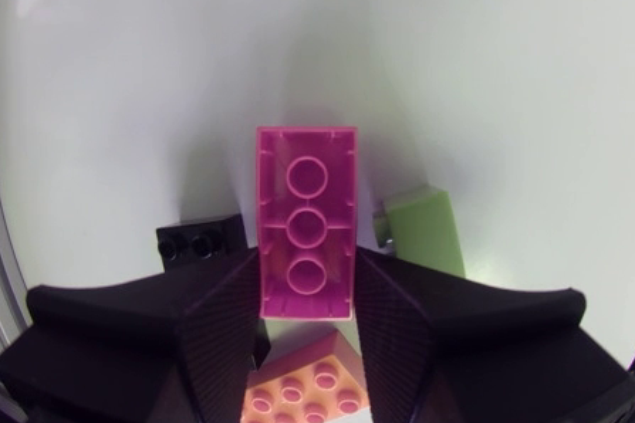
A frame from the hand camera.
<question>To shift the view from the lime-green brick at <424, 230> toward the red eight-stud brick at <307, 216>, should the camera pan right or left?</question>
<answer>left</answer>
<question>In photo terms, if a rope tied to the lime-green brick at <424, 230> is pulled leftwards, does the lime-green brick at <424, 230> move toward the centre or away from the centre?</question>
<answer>toward the centre</answer>
